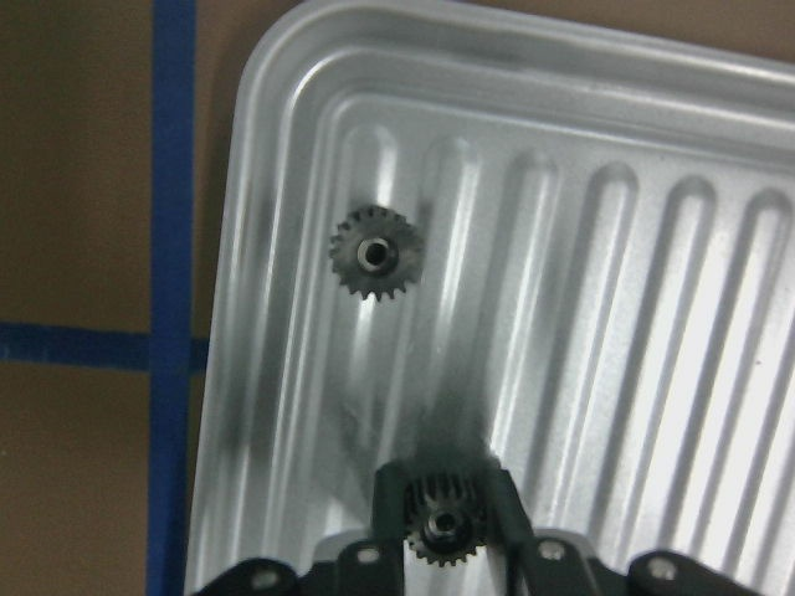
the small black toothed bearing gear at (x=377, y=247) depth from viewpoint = 14.6 centimeters.
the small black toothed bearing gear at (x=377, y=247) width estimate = 2.2 centimeters.
